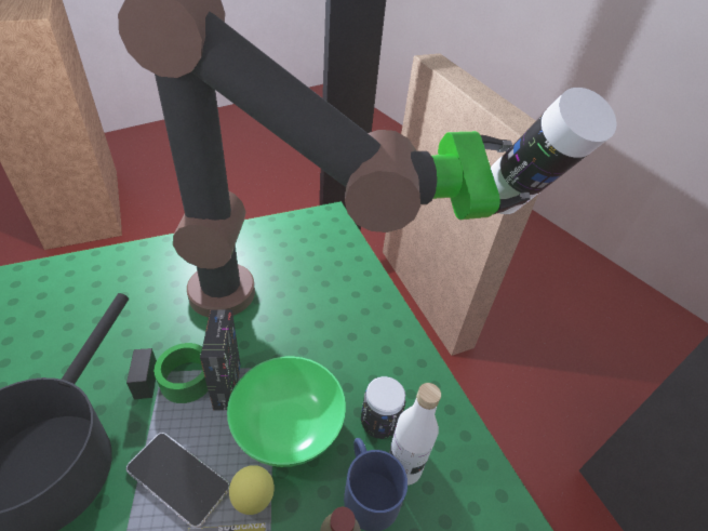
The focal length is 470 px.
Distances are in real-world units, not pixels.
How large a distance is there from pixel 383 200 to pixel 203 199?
1.092ft

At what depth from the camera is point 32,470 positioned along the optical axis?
0.73m

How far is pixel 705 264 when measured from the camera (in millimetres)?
2244

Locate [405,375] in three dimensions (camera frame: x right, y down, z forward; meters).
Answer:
(0.101, 0.215, 0.917)

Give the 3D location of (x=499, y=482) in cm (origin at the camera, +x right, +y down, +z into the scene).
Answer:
(24.1, 35.8, 78.4)

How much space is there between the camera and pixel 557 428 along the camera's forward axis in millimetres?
1865

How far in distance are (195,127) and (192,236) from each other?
21.0 centimetres

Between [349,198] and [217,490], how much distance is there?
496 millimetres

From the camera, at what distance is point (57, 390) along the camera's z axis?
2.451ft

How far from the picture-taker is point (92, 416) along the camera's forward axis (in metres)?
0.69

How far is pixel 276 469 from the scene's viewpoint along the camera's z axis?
2.522ft

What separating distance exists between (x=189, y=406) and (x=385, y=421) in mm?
351

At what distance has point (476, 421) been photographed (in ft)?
2.82

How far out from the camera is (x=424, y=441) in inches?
26.38

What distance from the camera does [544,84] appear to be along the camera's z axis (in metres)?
2.55

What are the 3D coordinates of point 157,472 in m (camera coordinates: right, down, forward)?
(-0.313, 0.327, 0.743)

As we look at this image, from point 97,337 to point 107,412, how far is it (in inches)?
5.61
